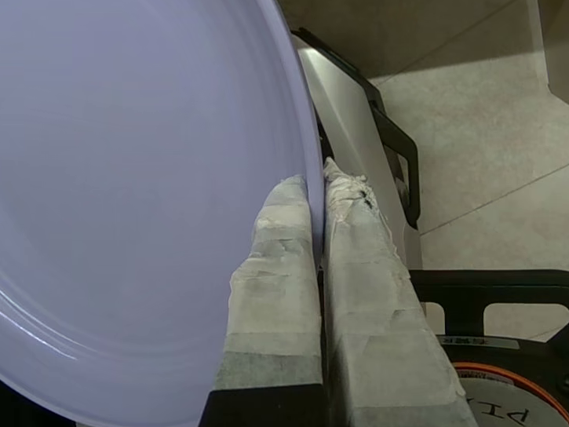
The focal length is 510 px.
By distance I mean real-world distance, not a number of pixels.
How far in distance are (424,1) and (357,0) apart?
0.423 feet

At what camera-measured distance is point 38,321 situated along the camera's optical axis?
20.9 cm

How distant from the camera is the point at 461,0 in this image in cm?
96.4

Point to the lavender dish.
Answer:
(45, 167)

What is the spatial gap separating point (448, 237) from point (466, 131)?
0.240 m

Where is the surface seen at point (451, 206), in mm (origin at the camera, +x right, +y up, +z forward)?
(362, 13, 1116)

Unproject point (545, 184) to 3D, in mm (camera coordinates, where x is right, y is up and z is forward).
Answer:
(532, 59, 1050)

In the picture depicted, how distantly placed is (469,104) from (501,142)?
10.3 centimetres

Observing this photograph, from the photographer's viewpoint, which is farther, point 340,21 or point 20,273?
point 340,21

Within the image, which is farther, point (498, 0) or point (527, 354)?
point (498, 0)

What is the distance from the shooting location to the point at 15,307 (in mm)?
209

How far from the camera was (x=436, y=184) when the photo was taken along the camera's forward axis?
3.629 feet

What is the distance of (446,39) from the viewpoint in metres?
0.995

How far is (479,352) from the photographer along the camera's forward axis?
0.698ft

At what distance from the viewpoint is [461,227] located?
1127mm

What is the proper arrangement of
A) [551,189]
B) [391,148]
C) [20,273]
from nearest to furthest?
[20,273], [391,148], [551,189]

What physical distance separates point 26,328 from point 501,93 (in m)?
1.001

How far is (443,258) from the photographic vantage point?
1.161 meters
